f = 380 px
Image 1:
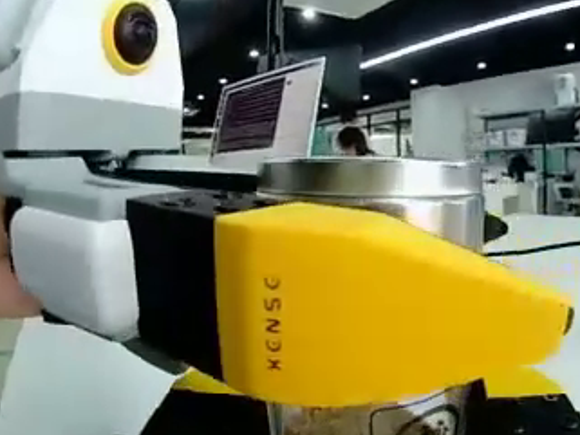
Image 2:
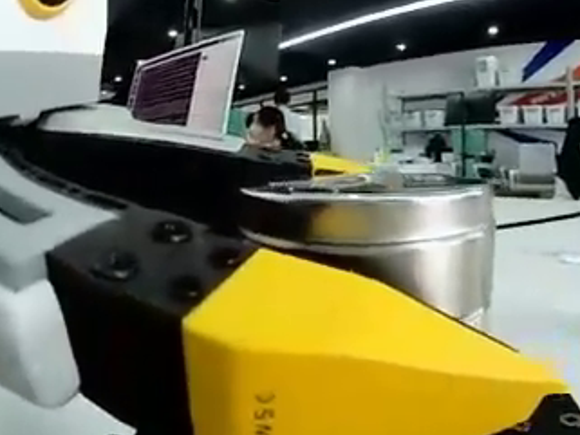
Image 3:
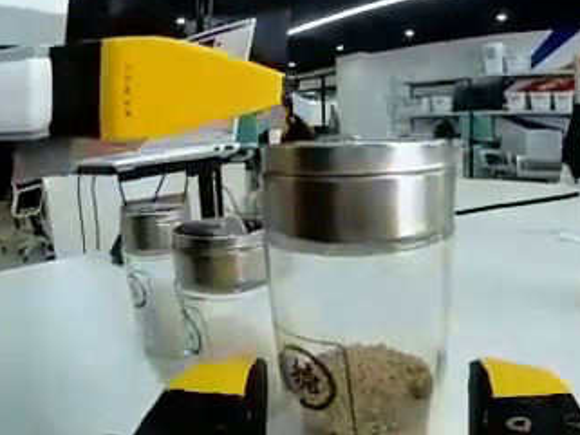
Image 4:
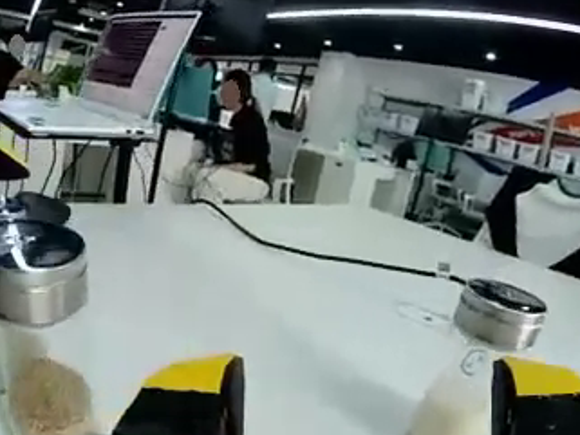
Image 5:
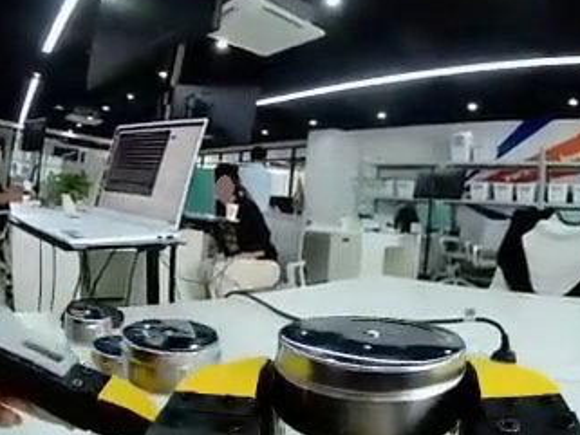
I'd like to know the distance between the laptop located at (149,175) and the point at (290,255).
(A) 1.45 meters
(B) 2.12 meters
B
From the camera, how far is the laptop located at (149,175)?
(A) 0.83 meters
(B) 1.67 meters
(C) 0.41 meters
A
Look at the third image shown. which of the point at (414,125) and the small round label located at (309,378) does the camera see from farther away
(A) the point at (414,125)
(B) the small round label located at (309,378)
A
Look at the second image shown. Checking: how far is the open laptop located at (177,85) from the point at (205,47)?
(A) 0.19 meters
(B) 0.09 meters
B
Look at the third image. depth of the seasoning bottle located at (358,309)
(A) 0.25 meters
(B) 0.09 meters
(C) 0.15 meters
B
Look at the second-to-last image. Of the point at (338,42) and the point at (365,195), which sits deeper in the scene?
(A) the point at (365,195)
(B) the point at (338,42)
B
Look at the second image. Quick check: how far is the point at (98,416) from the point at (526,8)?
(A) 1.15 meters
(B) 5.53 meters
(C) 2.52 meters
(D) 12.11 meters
B
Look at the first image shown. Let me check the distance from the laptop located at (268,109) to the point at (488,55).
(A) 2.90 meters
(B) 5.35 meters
B
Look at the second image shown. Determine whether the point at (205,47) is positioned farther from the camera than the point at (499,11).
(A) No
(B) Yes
A
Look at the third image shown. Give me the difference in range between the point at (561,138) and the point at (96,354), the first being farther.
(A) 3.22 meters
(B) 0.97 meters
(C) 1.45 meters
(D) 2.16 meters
A
